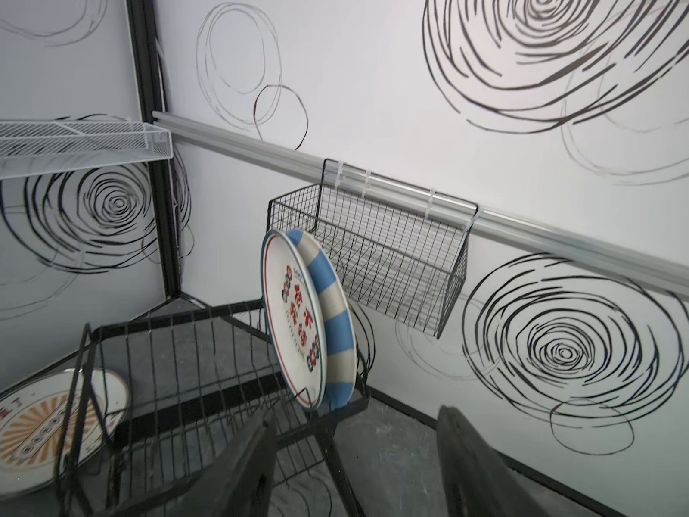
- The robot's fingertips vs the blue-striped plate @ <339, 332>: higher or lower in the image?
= lower
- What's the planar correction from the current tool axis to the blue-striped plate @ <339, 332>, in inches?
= left 0.5 and down 4.3
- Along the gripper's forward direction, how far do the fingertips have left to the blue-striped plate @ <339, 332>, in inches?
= 6.6
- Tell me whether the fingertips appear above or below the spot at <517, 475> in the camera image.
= above
